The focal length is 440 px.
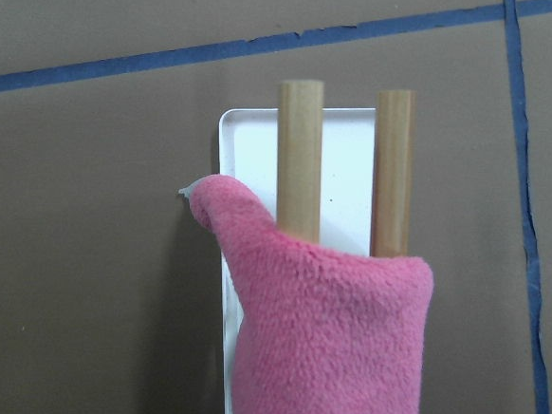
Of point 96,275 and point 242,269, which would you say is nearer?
point 242,269

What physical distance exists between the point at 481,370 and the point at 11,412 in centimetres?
32.0

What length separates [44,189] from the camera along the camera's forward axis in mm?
275

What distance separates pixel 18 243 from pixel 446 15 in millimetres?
305

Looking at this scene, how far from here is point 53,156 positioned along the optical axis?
0.896 ft

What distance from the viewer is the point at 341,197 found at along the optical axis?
0.934 ft

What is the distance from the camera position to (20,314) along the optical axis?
28.4 centimetres

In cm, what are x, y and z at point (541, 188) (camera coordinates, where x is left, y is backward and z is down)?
(-17.3, -29.1, -1.2)

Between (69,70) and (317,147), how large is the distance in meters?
0.20

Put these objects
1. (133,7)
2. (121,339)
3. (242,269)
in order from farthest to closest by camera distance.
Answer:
(121,339) > (133,7) > (242,269)

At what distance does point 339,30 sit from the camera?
273 mm

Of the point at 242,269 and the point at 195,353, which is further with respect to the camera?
the point at 195,353

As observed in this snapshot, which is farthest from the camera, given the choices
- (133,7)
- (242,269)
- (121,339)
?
(121,339)

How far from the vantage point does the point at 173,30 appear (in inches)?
10.54

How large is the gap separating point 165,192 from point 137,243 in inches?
1.50

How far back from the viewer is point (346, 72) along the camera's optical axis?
0.28m

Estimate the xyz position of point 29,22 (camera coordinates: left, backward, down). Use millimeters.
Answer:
(149, -263, -112)

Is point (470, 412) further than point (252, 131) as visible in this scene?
Yes

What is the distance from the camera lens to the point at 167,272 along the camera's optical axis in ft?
0.94

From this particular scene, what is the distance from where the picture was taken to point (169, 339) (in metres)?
0.29

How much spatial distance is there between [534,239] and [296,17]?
8.31 inches

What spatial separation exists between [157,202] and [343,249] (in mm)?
124

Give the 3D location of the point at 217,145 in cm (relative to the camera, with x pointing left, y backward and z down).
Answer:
(3.7, -27.8, -3.9)
